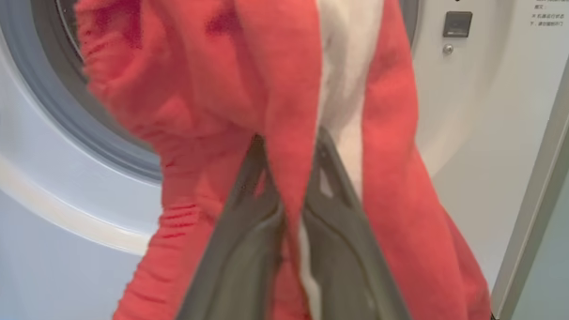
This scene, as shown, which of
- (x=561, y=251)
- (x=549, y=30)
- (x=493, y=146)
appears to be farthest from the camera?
(x=561, y=251)

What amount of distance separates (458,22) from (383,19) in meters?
0.292

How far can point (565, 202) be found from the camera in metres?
0.463

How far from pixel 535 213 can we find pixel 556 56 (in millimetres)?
183

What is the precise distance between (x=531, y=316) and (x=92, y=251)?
50.0cm

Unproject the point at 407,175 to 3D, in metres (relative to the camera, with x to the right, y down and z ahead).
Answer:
(0.029, 0.004, 0.109)

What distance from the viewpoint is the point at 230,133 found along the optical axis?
10.7 cm

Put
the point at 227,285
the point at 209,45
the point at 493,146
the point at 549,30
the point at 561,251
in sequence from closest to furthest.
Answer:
the point at 227,285 → the point at 209,45 → the point at 549,30 → the point at 493,146 → the point at 561,251

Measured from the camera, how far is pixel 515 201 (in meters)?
0.453

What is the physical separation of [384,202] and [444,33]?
0.300 m

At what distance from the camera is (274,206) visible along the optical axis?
84 mm

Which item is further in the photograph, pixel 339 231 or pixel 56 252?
pixel 56 252

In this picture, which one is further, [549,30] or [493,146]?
[493,146]

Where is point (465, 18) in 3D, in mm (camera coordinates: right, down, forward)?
(146, -113, 354)

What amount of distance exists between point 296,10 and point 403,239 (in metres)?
0.058

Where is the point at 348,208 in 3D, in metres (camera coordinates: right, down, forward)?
(0.011, 0.008, 0.082)

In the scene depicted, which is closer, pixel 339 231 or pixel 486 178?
pixel 339 231

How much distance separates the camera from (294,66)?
79 mm

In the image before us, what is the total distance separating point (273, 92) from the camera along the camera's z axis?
8.2 cm

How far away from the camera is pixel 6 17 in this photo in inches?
13.73

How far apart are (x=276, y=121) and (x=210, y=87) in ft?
0.063

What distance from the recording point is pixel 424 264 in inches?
4.28

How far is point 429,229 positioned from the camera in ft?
0.363
